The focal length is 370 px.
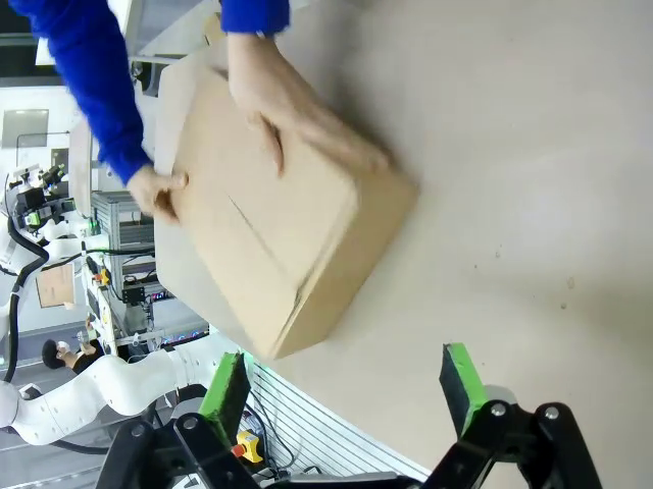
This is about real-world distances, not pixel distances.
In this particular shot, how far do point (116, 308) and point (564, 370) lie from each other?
2569 mm

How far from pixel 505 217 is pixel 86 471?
3483 mm

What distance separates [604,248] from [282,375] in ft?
1.69

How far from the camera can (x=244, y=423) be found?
100.6 centimetres

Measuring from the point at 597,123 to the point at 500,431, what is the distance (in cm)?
28.4

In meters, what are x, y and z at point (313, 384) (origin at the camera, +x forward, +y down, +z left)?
(0.543, 0.201, 0.020)

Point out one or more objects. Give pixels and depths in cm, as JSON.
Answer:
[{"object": "box", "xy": [274, 233], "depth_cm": 39.3}]

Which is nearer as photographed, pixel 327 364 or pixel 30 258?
pixel 327 364

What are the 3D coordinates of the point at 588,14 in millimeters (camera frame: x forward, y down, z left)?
(214, -212, -231)

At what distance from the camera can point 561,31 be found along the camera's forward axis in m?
0.24

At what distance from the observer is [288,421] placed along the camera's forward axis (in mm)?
855

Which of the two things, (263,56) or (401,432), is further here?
(401,432)

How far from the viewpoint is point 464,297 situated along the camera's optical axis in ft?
1.16

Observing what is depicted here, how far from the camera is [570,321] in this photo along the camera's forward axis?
0.909 ft

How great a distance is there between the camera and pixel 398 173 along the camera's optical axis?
388mm

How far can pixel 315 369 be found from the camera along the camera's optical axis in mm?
535

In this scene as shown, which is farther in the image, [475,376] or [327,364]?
[327,364]

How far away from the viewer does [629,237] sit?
232mm
